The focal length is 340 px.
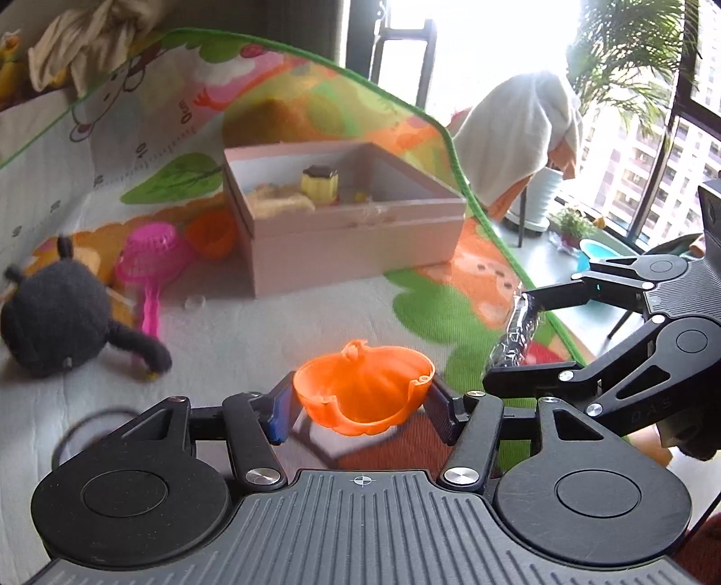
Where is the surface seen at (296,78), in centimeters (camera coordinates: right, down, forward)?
(-10.1, -33.9, 43.9)

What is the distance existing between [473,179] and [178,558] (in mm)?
1318

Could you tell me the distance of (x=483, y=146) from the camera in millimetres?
1082

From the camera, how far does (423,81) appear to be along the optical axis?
95.36 inches

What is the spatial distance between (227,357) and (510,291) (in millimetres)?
257

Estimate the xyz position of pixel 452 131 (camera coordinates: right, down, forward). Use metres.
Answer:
(0.353, -0.638, 1.158)

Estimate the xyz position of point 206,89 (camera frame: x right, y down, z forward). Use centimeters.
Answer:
(-25.4, -34.1, 43.6)

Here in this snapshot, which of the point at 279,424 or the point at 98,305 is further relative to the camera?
the point at 98,305

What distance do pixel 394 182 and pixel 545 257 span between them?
1.589m

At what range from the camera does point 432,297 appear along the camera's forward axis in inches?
11.23

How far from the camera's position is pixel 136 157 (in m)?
0.457

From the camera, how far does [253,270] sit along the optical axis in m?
0.238

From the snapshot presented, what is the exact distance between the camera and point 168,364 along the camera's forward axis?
182 mm

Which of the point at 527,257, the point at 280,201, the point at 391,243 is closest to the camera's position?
the point at 391,243

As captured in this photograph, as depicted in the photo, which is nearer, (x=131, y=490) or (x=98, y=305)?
(x=131, y=490)

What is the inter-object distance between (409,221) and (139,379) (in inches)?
9.40

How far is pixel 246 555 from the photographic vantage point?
39mm

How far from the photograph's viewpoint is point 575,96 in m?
1.030

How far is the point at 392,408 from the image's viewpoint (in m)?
0.125

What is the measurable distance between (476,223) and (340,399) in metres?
0.343

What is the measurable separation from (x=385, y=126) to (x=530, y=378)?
1.492 ft

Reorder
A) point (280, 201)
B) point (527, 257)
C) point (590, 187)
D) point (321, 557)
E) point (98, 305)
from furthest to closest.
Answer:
1. point (590, 187)
2. point (527, 257)
3. point (280, 201)
4. point (98, 305)
5. point (321, 557)

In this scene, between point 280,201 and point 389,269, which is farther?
point 280,201
